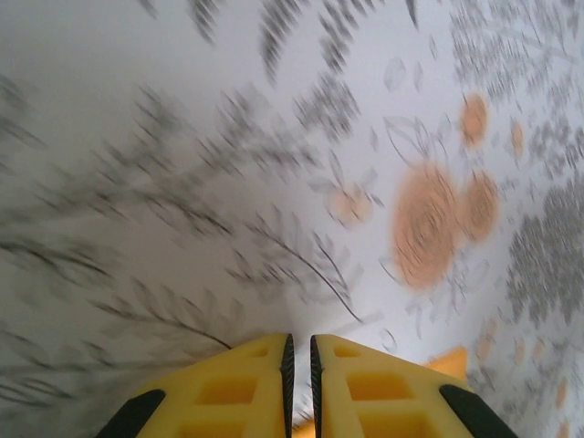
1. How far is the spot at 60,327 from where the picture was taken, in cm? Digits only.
6.5
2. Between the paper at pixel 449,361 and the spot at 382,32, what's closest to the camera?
spot at 382,32
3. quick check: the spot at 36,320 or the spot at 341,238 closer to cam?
spot at 36,320
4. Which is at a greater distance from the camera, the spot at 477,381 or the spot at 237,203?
spot at 477,381
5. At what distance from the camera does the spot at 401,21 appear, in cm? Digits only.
11.8
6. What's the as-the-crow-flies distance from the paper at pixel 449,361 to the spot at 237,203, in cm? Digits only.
12.2
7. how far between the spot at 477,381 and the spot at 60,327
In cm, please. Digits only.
17.7
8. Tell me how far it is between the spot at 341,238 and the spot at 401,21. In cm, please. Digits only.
7.6
